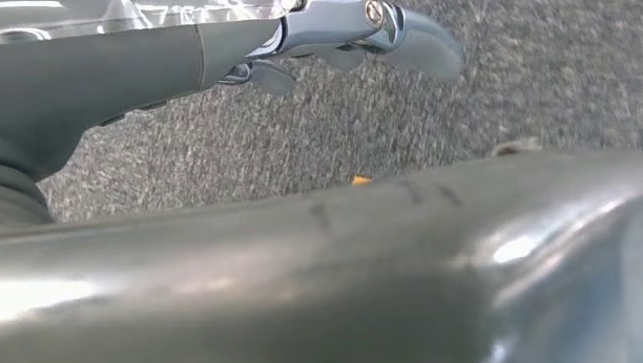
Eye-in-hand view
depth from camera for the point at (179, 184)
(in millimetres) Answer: approx. 336 mm
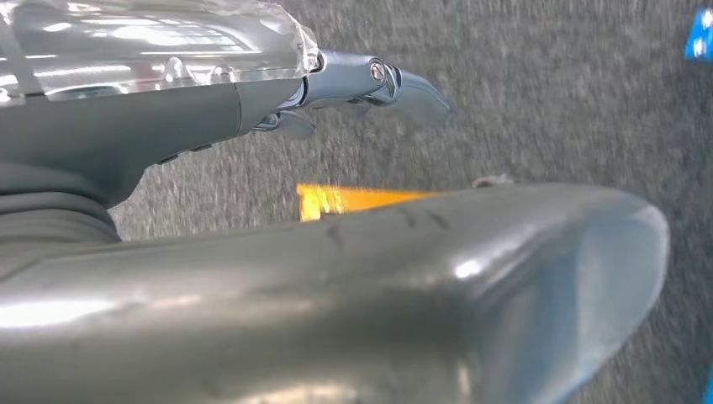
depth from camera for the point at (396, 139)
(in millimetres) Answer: approx. 284 mm
